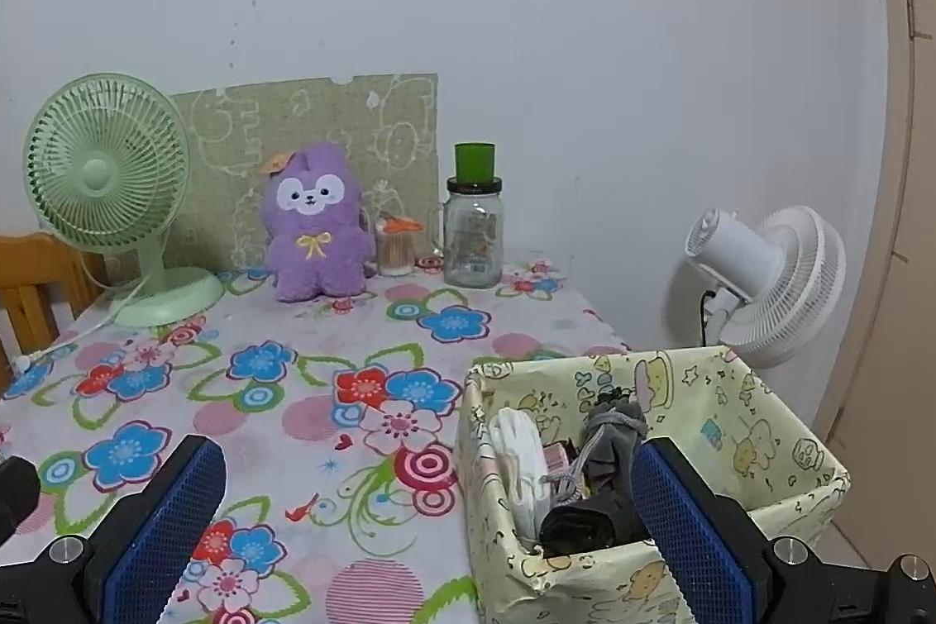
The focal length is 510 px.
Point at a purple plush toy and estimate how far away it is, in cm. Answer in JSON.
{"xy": [317, 252], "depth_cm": 63.6}
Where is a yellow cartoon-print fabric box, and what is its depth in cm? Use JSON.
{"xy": [750, 446], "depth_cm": 27.4}
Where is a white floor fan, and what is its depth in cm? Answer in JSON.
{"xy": [777, 271], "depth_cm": 67.4}
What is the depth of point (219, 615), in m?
0.242
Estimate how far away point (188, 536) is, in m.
0.089
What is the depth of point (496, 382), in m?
0.310
